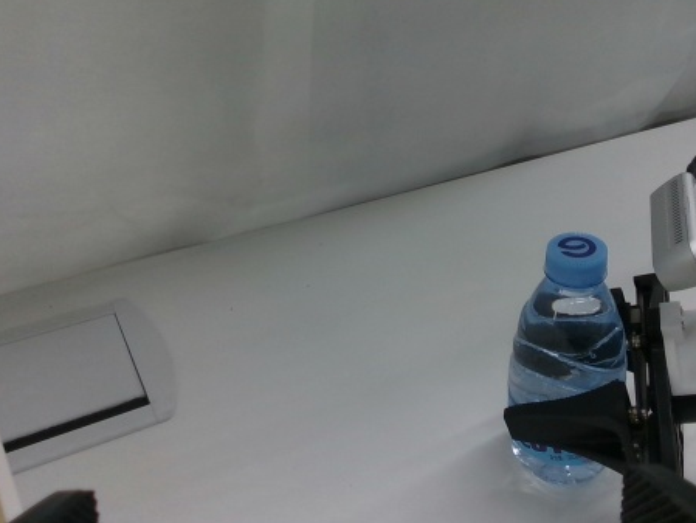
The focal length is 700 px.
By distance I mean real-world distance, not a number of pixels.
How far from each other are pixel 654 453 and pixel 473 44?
0.40 m

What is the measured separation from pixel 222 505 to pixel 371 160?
0.32 meters

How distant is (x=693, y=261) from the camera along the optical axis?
0.959 ft

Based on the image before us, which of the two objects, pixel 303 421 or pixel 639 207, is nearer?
pixel 303 421

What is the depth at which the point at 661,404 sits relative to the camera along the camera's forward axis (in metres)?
0.31

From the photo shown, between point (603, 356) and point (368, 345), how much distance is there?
0.20 m

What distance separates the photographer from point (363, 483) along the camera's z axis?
423 millimetres

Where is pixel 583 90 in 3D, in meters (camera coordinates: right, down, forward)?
(0.240, -0.174, 0.704)

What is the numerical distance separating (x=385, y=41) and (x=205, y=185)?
17.8cm

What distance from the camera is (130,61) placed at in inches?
18.08

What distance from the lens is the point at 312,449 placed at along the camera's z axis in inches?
17.43

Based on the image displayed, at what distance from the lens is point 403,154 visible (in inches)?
25.00

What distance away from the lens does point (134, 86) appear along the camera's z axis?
1.547 feet

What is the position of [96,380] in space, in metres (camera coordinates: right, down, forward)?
(-0.169, 0.081, 0.489)

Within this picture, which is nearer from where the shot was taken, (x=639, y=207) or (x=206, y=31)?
(x=206, y=31)

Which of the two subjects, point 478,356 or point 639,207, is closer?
point 478,356

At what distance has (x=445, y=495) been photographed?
0.41 meters

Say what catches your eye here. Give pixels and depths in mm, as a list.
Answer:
- bottle [571,360]: 342 mm
